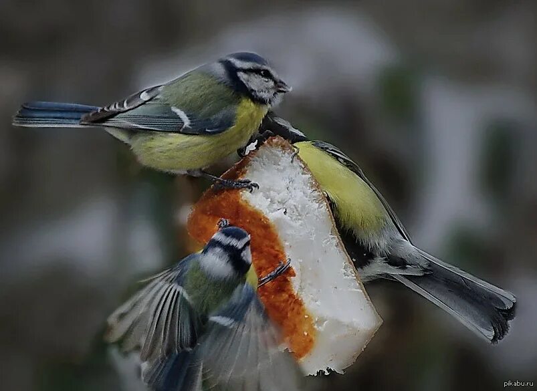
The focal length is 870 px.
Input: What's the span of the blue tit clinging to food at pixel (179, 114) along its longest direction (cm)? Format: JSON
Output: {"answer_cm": 11.3}
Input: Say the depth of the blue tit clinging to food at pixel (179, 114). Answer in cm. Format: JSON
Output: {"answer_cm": 35.2}
